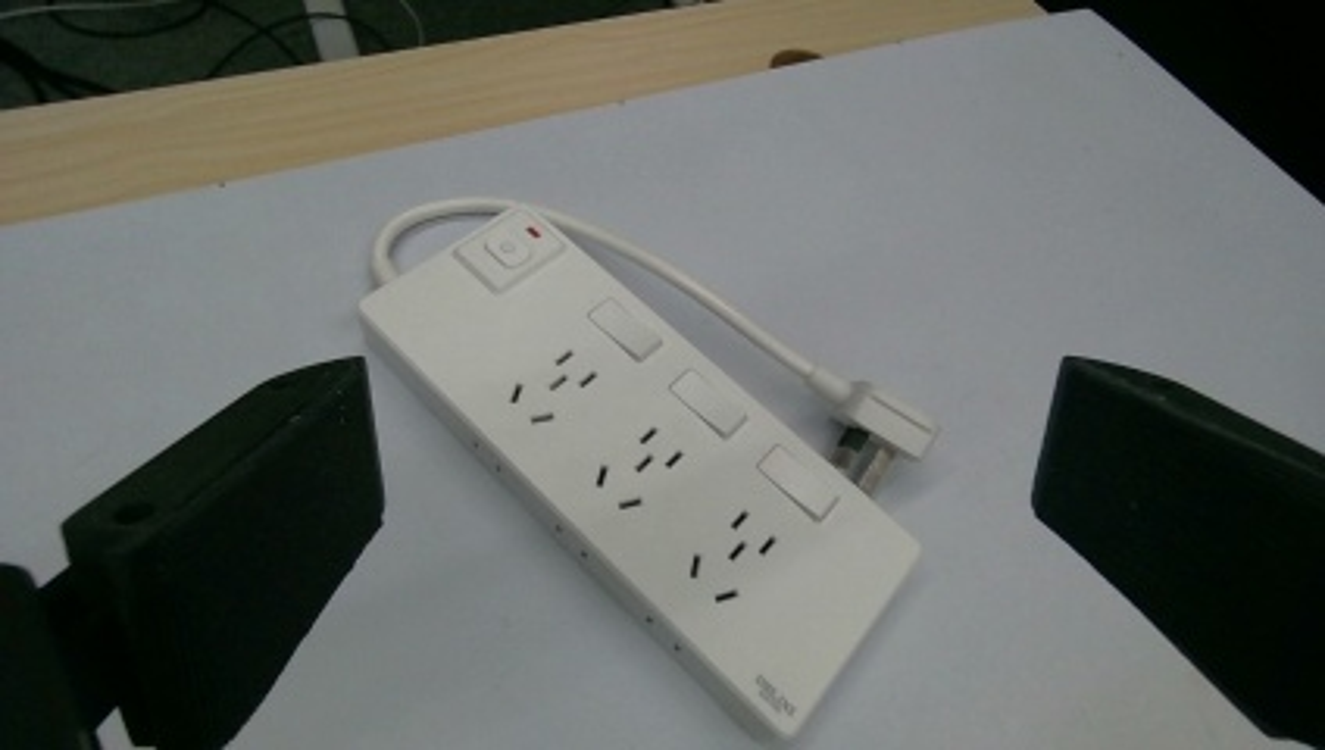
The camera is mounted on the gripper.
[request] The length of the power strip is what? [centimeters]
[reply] 21.1
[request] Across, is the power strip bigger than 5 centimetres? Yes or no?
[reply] Yes.
